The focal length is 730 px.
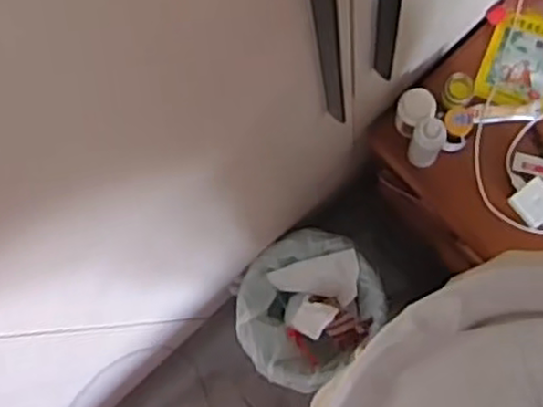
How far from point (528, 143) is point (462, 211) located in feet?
0.445

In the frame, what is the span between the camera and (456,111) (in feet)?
3.250

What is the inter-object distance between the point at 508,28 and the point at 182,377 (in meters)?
1.000

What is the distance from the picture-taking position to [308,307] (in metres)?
1.287

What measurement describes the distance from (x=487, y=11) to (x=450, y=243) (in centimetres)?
35.1

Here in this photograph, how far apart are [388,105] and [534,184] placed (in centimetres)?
23.2

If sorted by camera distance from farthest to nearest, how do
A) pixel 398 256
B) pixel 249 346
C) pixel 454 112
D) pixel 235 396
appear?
pixel 398 256 → pixel 235 396 → pixel 249 346 → pixel 454 112

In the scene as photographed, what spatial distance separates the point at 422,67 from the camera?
1013 mm

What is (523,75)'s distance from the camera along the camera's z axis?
3.443 feet

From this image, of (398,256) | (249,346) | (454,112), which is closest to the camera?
(454,112)

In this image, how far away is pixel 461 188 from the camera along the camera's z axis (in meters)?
1.043

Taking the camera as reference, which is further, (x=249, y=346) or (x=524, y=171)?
(x=249, y=346)

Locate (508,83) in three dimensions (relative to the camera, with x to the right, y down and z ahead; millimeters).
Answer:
(348, -176, 1053)

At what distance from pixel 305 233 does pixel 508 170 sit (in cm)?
41.2

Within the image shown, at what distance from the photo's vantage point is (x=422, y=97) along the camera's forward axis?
0.976m

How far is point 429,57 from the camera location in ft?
3.289

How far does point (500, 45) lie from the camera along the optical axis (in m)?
1.059

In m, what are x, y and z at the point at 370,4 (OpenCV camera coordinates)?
(0.088, -0.177, 0.646)

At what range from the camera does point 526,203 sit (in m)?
1.007

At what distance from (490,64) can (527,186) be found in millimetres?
190

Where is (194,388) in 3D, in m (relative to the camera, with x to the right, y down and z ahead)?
(-0.167, 0.403, 1.593)

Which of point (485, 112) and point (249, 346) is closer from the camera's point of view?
point (485, 112)

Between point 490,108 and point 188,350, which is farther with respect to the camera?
point 188,350
